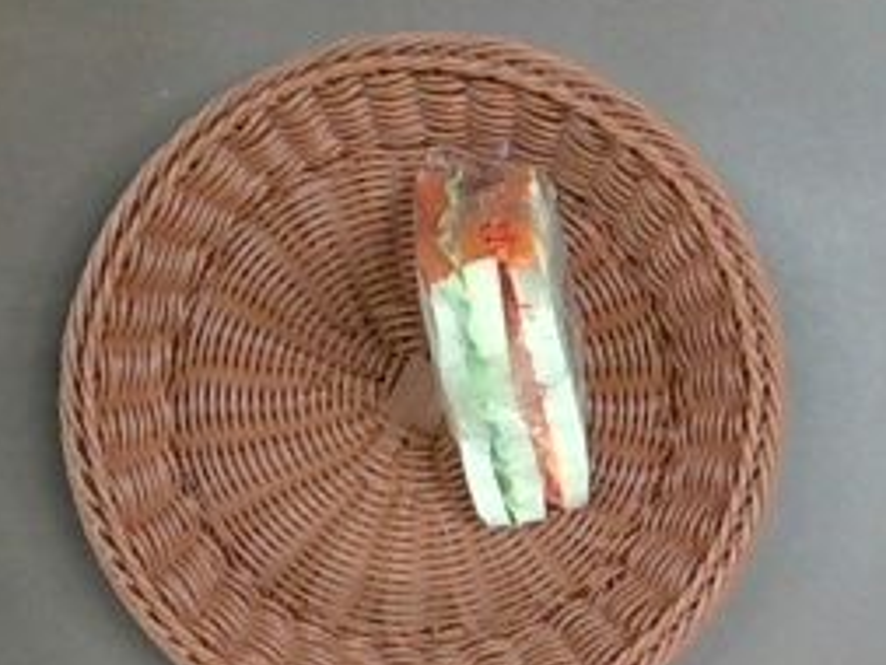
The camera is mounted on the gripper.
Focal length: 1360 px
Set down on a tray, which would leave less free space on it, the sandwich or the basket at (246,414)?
the basket
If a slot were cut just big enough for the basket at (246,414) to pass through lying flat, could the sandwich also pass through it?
yes
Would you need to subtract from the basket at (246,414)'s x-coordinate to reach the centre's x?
no
